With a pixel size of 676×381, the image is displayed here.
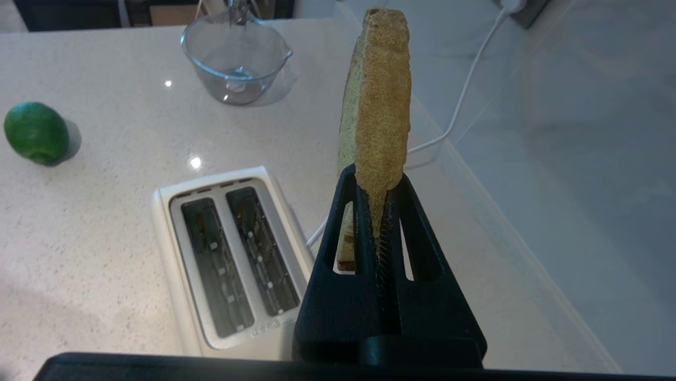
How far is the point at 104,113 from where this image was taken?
52.9 cm

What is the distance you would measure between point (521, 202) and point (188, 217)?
499 mm

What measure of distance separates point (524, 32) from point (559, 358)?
0.493m

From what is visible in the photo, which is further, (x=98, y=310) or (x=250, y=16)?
(x=250, y=16)

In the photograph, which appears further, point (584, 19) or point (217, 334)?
point (584, 19)

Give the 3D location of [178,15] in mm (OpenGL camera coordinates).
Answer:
(-880, 959, -1863)

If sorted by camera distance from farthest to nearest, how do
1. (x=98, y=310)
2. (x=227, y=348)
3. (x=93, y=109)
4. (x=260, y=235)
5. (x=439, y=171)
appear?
(x=439, y=171) > (x=93, y=109) > (x=98, y=310) > (x=260, y=235) > (x=227, y=348)

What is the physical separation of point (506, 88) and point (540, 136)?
0.091 metres

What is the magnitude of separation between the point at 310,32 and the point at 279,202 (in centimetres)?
58.6

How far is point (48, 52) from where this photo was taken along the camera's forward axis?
560 millimetres

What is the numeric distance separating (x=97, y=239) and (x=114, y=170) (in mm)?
108

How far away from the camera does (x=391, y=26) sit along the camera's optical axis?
0.106m

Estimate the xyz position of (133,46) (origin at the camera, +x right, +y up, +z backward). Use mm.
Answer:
(-374, 260, -617)

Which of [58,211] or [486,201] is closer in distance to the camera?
[58,211]

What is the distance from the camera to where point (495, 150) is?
57.1cm

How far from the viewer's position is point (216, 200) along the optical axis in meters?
0.333

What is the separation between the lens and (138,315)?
15.74 inches

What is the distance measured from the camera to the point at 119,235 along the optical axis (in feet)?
1.445

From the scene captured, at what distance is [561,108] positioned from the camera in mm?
466

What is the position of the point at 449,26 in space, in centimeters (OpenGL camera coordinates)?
(19.2, 28.1, -58.4)

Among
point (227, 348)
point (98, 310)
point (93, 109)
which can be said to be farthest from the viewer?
point (93, 109)

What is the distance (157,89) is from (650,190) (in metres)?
0.728

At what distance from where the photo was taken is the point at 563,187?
1.611 ft
